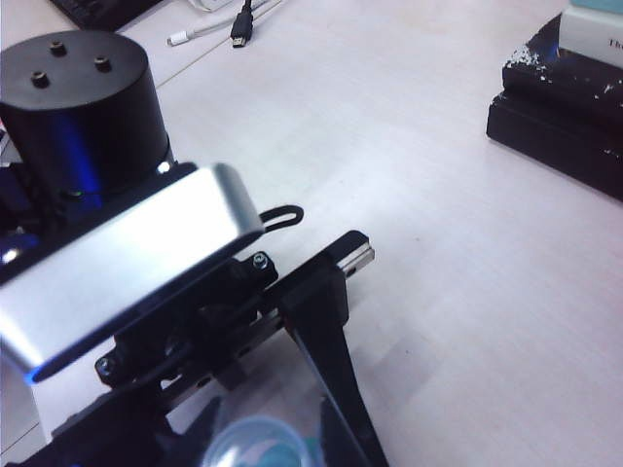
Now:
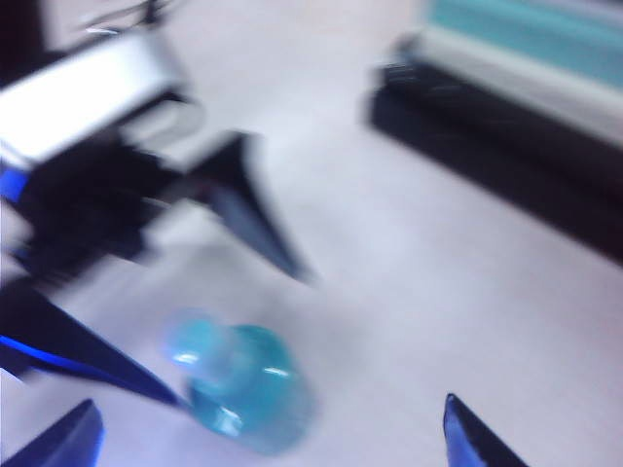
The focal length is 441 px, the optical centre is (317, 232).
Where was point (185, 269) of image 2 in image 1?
hidden
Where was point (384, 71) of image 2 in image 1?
[501, 72]
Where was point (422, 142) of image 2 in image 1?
[553, 159]
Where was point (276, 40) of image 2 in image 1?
[368, 47]
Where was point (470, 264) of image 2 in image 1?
out of view
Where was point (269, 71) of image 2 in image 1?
[358, 81]
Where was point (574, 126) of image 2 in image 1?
out of view
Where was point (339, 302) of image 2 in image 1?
[441, 364]
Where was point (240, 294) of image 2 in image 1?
hidden
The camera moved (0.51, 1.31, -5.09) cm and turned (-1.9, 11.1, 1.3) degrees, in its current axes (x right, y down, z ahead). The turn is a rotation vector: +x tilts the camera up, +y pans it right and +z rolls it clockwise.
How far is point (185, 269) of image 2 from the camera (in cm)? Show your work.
In image 1: hidden, so can't triangulate
Depth by eye ≈ 31.5 cm
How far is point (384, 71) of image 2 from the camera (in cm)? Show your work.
In image 1: (501, 72)
Lens distortion: small
Without the rotation = (501, 72) rotated by (1.9, -11.1, -1.3) degrees = (405, 62)
Parallax in x = 405 - 384 = 21 px
Pixels from centre = 405 - 317 = 88 px
Depth = (focal length × move right - pixels from centre × move ahead) / parallax = (441 × 0.51 - 88 × (-5.09)) / 21 = (224.91 - (-447.92)) / 21 = 672.83 / 21 = 32.0 cm
